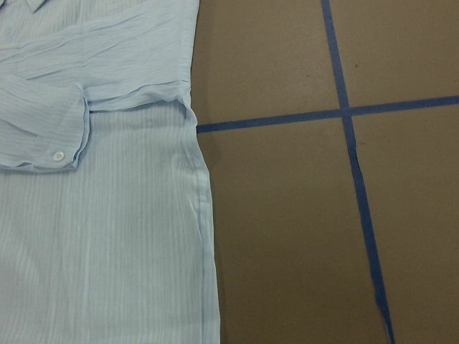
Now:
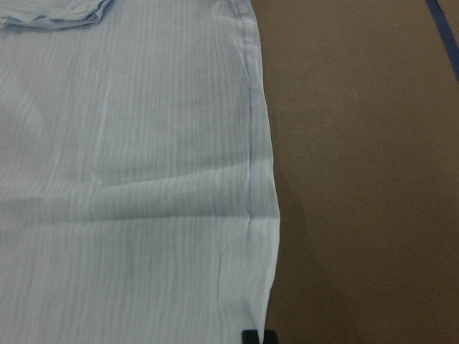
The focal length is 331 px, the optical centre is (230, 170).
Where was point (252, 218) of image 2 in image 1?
out of view
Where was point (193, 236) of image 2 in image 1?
out of view
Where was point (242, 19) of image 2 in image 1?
[196, 174]
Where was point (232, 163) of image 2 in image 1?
[188, 323]
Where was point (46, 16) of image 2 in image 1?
[29, 163]
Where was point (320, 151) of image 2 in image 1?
[255, 313]
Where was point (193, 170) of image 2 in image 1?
[159, 328]
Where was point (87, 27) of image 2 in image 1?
[66, 172]
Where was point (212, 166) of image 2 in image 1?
[174, 325]
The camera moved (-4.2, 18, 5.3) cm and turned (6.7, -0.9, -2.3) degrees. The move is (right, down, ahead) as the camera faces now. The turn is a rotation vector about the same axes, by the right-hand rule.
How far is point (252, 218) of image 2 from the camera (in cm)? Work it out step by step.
In image 1: out of view, so can't triangulate
Estimated depth ≈ 21.6 cm
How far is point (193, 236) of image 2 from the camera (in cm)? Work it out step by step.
In image 1: out of view, so can't triangulate
Estimated depth ≈ 21.6 cm
